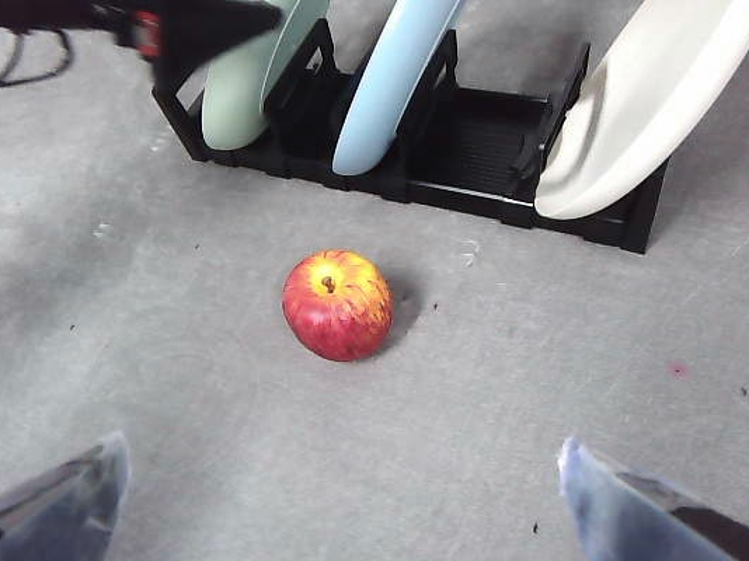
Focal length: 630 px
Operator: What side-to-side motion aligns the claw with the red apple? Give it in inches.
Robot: Left: 0.3 in
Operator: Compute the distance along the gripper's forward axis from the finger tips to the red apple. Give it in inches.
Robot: 10.6 in
